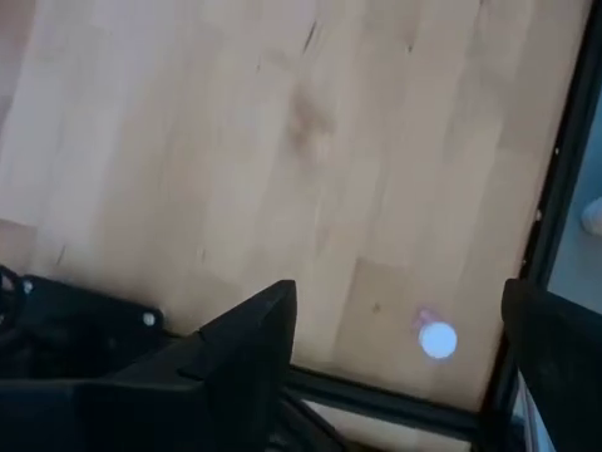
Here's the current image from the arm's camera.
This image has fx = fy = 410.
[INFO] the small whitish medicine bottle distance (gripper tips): 21.1 cm
